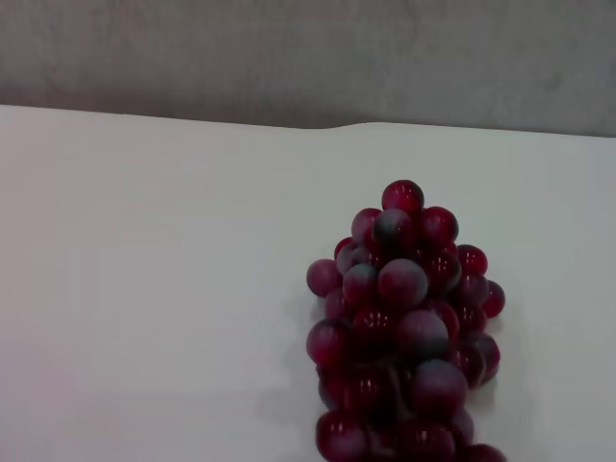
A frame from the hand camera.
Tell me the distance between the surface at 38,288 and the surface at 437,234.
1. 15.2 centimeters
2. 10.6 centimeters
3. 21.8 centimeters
3. 21.8 centimeters
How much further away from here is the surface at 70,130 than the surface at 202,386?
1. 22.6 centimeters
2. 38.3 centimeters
1. 22.6 centimeters
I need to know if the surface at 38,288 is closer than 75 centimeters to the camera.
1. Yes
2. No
1. Yes
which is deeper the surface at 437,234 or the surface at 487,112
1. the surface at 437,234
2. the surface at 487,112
2. the surface at 487,112
